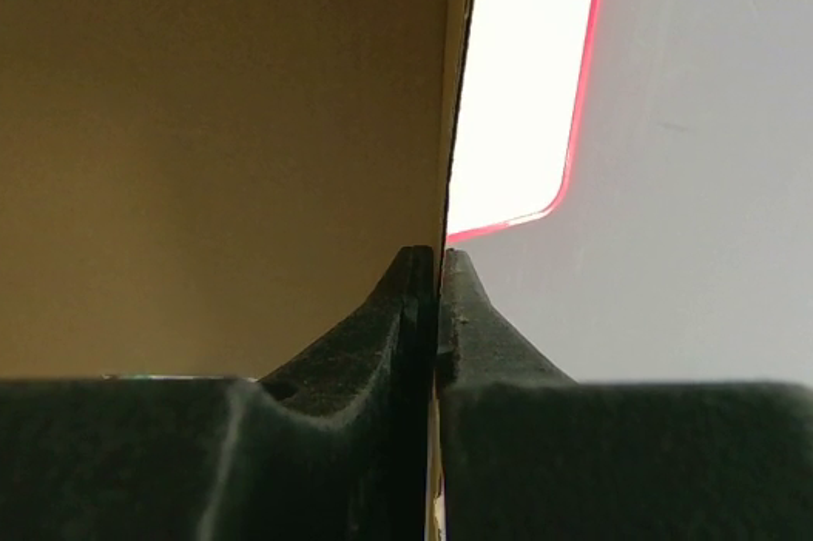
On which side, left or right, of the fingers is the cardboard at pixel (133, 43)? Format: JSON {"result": "left"}
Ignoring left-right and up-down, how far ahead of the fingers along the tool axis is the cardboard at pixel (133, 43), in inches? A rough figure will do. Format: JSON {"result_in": 2}
